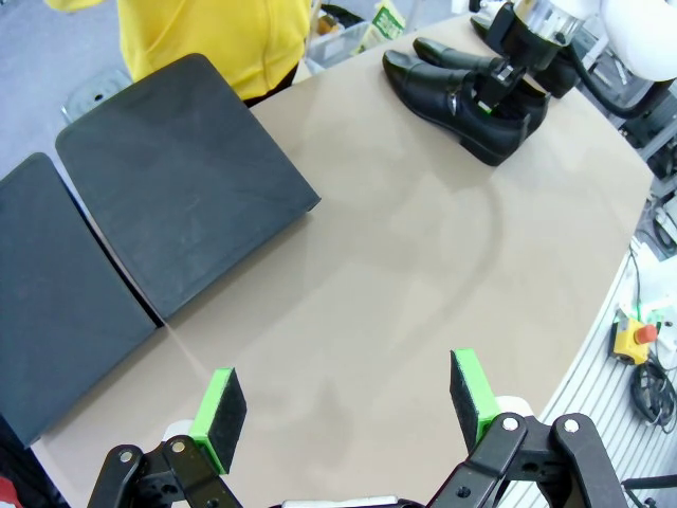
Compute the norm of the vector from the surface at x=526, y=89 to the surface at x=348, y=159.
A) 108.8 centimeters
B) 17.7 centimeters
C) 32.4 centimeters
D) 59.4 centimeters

C

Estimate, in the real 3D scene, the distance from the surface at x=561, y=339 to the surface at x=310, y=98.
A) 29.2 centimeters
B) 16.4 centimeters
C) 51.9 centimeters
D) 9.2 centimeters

C

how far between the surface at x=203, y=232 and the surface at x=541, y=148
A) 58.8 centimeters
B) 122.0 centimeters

A

